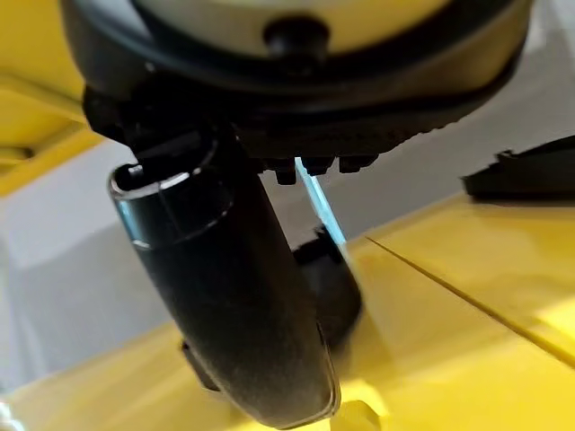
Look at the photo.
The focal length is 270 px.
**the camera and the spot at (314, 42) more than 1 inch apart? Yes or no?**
yes

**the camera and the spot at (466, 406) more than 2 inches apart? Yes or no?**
yes

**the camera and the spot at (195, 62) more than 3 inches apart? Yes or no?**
no

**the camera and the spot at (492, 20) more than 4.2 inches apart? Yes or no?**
no

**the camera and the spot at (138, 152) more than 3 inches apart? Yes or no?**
no

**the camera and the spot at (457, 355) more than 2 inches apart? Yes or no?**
yes

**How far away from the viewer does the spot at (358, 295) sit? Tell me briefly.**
It's about 8 inches away.

